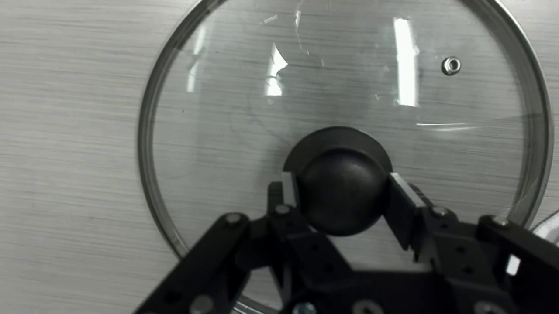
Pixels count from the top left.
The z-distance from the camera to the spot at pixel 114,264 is 24 cm.
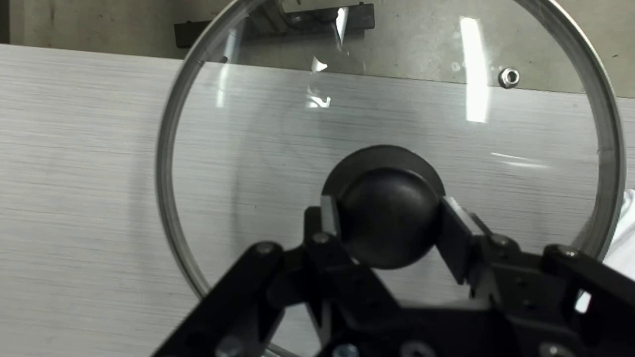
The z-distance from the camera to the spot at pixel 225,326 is 9 cm.
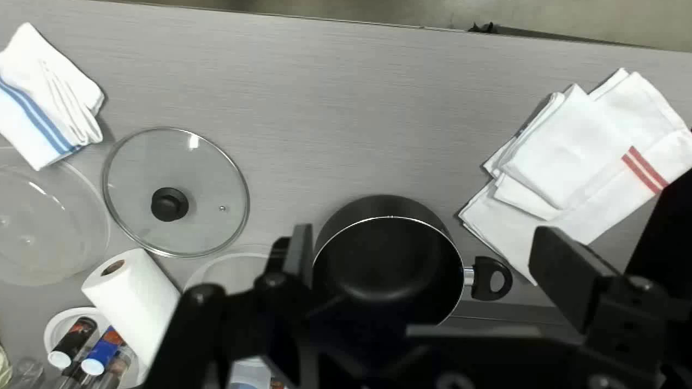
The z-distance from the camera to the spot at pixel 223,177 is 67 cm.
